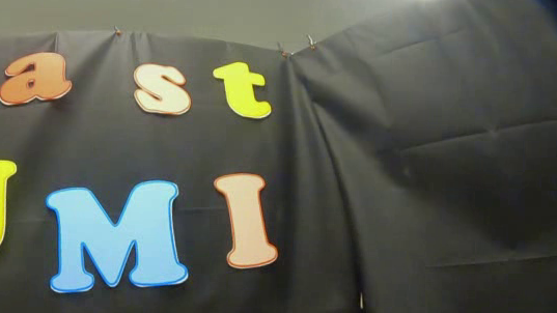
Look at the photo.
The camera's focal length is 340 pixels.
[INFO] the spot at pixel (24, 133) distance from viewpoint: 75.2 cm
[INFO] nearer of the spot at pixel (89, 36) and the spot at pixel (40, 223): the spot at pixel (40, 223)
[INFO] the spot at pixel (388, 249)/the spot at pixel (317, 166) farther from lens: the spot at pixel (317, 166)
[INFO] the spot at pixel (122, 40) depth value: 112.6 cm
